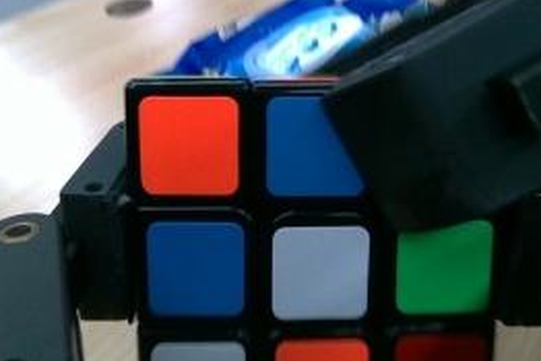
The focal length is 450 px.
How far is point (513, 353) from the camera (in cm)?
17.6
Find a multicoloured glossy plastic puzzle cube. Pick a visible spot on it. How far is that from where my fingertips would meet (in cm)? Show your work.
Where the fingertips would meet: pixel (289, 146), depth ~ 11.2 cm
Multicoloured glossy plastic puzzle cube: pixel (294, 298), depth ~ 7.4 cm
Ahead = object depth - fingertip depth = 7.4 - 11.2 = -3.8 cm
Right of the fingertips ~ -0.2 cm
Down from the fingertips ~ 2.4 cm
Total distance = sqrt(ahead**2 + right**2 + down**2) = sqrt((-3.8)**2 + (-0.2)**2 + 2.4**2) = 4.5 cm
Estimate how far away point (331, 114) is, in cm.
6.9
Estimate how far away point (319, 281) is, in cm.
7.3
